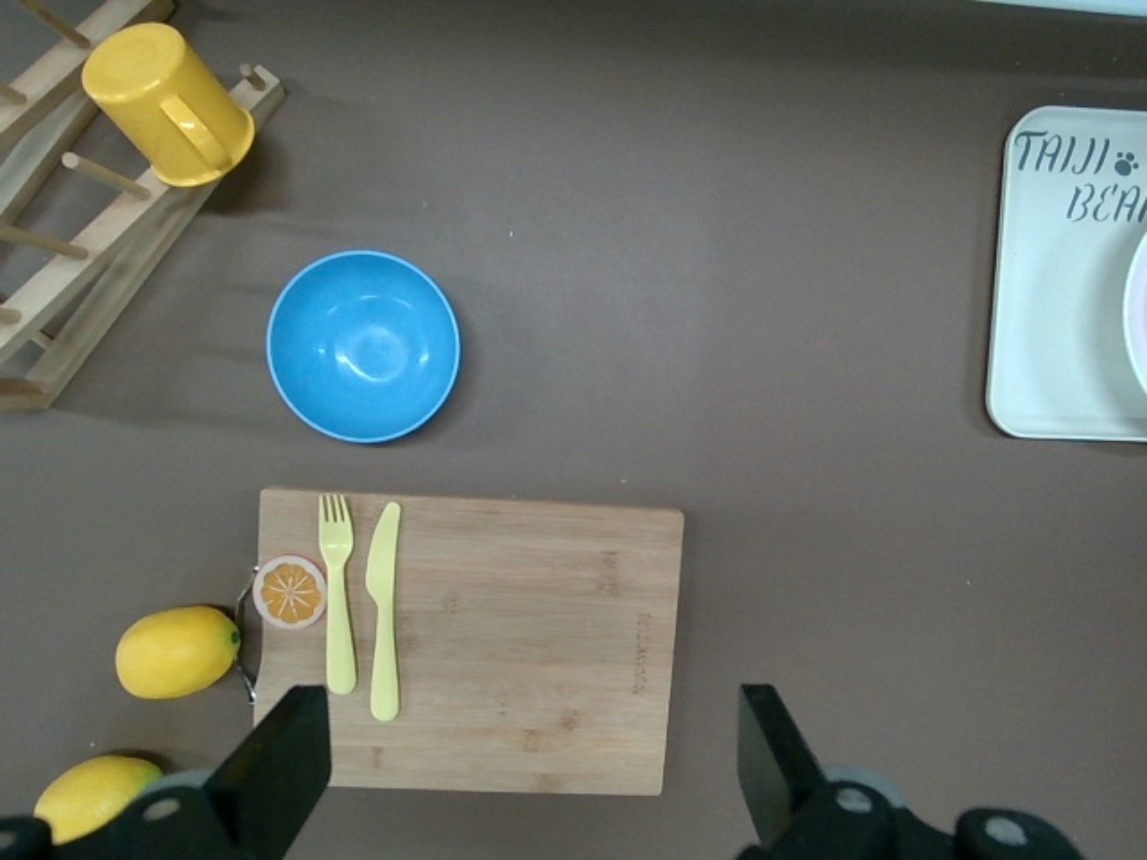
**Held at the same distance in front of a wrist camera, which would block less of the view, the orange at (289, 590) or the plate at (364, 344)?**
the orange

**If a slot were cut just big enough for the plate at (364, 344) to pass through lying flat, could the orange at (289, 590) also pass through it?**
yes

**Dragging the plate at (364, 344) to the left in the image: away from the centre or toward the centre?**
away from the centre

